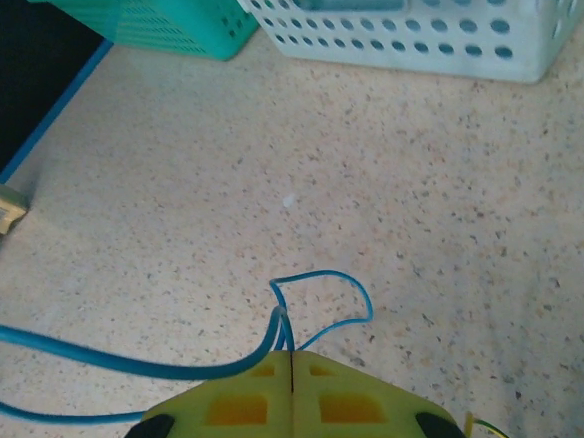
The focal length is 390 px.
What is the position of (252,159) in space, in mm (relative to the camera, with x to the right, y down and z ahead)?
(-28, -42, 281)

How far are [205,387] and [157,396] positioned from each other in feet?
0.574

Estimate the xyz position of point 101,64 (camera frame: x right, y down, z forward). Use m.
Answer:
(-0.266, -0.216, 0.543)

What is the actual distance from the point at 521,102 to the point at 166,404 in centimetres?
21.0

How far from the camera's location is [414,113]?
228mm

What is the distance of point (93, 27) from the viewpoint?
0.484m

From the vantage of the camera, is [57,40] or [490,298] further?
[57,40]

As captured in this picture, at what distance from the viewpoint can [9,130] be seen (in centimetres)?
56.7

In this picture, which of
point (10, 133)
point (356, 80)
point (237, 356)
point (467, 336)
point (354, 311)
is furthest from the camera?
point (10, 133)

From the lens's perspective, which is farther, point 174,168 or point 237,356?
point 174,168

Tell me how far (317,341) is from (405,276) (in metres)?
0.053

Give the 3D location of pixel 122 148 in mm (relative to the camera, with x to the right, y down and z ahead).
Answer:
(-170, -71, 391)

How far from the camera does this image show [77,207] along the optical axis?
38.1 centimetres

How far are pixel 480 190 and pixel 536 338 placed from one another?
0.071 m

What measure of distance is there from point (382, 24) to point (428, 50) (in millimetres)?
29

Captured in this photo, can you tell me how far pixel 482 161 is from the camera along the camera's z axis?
19.2 cm

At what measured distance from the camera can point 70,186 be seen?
1.346ft

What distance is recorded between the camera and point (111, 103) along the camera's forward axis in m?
0.460

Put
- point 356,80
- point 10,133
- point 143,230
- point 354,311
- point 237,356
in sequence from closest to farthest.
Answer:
point 354,311 → point 237,356 → point 356,80 → point 143,230 → point 10,133

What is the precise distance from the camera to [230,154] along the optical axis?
296 mm

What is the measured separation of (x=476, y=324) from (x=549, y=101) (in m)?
0.115

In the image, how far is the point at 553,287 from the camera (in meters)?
0.152

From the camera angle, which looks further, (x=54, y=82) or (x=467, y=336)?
(x=54, y=82)
